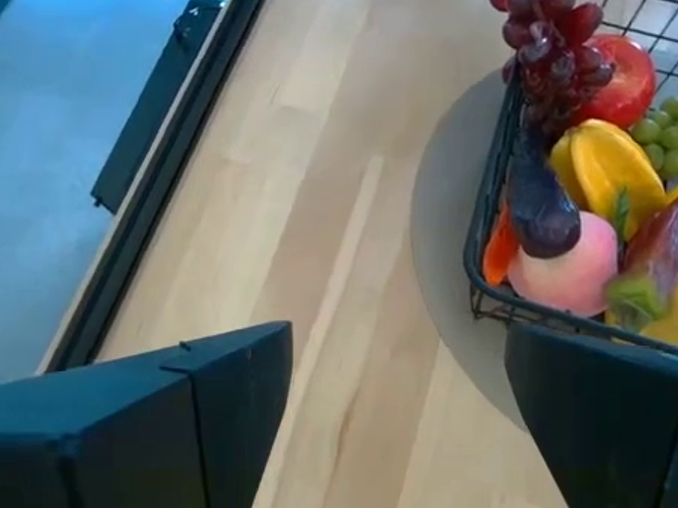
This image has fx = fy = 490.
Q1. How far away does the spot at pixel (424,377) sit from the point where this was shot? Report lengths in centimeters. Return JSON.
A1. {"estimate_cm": 35.2}

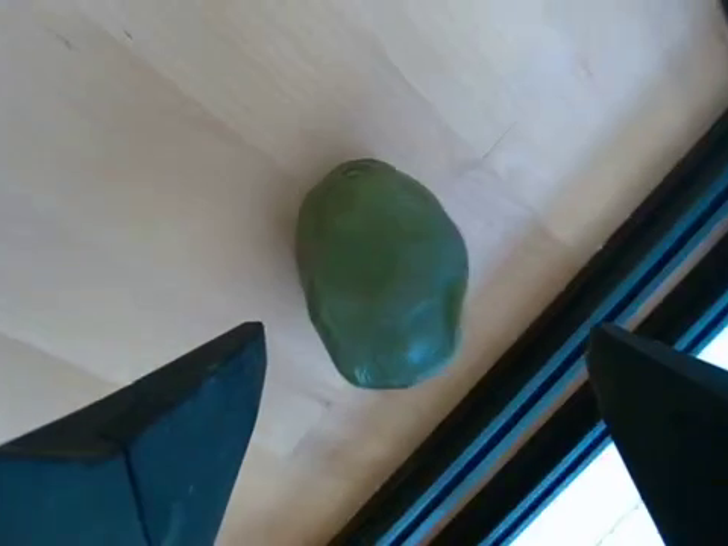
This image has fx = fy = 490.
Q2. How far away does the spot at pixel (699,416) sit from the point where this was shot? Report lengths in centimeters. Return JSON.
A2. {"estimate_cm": 7.4}

